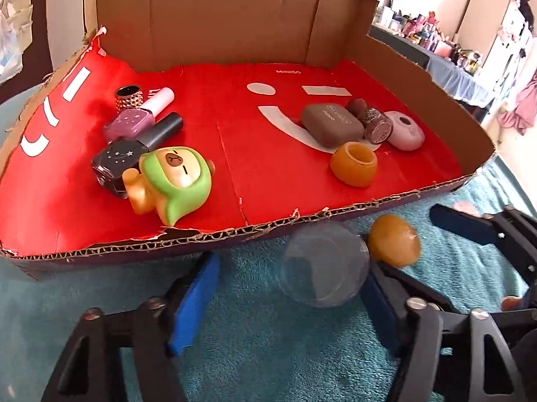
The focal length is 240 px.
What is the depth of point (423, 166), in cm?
20.7
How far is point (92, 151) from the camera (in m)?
0.132
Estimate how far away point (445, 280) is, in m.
0.135
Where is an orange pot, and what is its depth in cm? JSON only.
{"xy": [354, 164], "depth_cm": 16.1}
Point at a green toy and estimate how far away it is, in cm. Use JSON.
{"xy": [175, 183], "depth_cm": 10.5}
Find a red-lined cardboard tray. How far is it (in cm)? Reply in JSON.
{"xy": [248, 229], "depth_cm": 8.9}
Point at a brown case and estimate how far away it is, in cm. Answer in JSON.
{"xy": [331, 126], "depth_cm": 18.4}
